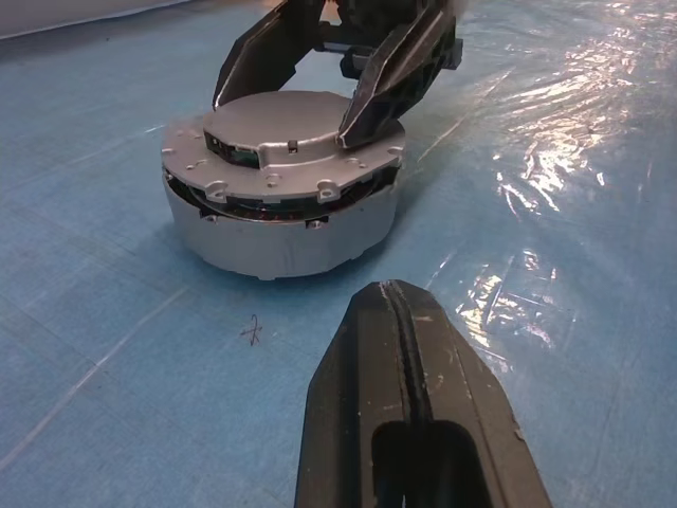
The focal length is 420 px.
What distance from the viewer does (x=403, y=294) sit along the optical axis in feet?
0.290

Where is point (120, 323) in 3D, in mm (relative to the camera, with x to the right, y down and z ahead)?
(-85, 26, 160)

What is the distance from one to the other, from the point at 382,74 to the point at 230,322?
10.6 centimetres

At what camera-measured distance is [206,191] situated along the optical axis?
137 millimetres

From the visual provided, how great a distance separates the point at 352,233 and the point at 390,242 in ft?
0.140

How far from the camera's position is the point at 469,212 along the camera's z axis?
0.684 feet

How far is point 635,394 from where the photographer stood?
0.435ft

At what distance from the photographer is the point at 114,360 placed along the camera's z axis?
0.147 metres

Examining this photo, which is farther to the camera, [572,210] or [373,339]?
[572,210]

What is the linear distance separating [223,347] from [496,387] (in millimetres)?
107

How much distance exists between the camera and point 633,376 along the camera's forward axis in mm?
138

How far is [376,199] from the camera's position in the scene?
152 mm

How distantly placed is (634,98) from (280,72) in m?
0.287

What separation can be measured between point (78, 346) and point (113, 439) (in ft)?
0.146

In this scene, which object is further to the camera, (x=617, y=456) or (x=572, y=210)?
(x=572, y=210)

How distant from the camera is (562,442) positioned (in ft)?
0.397

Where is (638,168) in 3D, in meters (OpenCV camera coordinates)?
(0.174, -0.052, 0.239)

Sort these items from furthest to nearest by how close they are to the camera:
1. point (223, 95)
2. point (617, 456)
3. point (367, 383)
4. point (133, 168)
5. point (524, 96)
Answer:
point (524, 96), point (133, 168), point (223, 95), point (617, 456), point (367, 383)

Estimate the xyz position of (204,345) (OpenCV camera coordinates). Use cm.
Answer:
(-4.9, 3.2, 15.1)

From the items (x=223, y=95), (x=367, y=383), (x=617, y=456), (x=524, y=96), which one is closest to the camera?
(x=367, y=383)

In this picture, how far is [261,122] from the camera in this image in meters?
0.156

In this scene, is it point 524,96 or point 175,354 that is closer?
point 175,354
